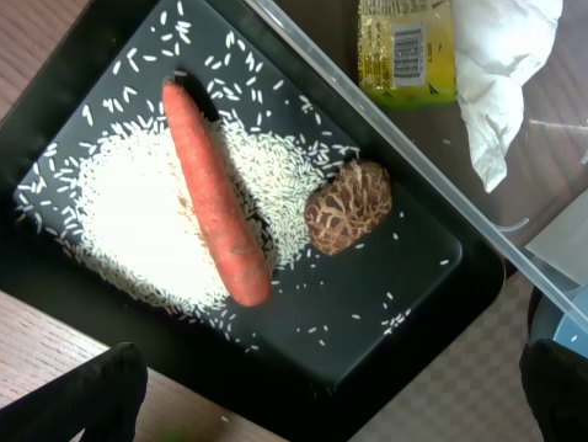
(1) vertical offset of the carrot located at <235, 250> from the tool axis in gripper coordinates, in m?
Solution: down by 0.044 metres
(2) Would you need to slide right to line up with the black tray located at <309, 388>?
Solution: no
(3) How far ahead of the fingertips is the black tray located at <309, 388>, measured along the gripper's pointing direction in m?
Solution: 0.148 metres
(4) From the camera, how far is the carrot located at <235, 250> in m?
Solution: 0.228 metres
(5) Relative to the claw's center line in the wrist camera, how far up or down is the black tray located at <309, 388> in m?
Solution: down by 0.179 metres
